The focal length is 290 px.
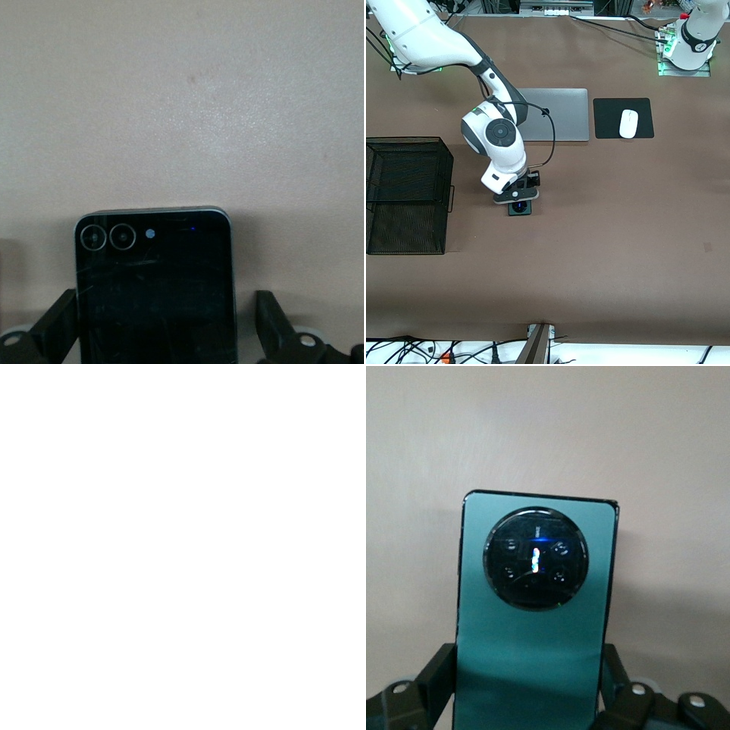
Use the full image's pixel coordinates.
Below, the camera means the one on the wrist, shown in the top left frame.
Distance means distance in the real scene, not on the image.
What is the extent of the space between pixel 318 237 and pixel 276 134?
2.10 inches

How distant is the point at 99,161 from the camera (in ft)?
0.48

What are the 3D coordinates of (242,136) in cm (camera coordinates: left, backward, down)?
(-2.9, -14.1, -2.2)

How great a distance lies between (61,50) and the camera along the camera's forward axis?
0.479ft

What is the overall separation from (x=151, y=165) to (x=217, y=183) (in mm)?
33

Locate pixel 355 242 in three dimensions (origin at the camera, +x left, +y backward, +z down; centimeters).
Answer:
(-8.3, -13.7, 2.9)

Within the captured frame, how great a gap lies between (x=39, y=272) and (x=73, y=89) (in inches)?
3.66

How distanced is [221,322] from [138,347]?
38 mm

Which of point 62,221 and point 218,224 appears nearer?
point 218,224

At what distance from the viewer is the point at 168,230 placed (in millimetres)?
127

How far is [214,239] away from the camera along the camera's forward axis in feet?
0.41

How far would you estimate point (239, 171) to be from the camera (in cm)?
14.1

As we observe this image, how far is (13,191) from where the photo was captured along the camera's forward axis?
148 millimetres

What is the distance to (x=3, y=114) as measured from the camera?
0.15 m

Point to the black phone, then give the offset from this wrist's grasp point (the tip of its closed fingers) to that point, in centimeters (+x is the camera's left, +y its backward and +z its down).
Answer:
(155,288), offset (0.4, 3.7, -1.8)

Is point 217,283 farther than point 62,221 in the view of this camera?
No

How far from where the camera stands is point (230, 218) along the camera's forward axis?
141 millimetres
